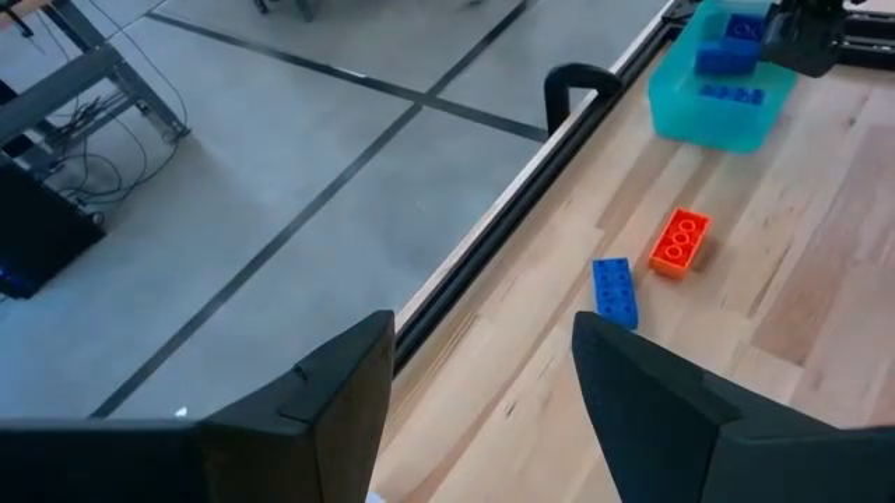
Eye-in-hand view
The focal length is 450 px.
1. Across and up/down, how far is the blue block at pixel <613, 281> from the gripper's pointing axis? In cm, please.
Right by 13.2 cm; down by 10.2 cm
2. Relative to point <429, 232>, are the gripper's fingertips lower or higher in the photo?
Lower
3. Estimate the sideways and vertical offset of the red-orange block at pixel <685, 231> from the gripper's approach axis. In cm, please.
Right by 20.1 cm; down by 6.2 cm
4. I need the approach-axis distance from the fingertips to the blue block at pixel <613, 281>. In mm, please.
272 mm
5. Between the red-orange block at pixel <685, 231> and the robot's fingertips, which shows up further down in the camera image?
The robot's fingertips
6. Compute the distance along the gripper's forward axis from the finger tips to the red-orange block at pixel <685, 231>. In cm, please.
29.3 cm
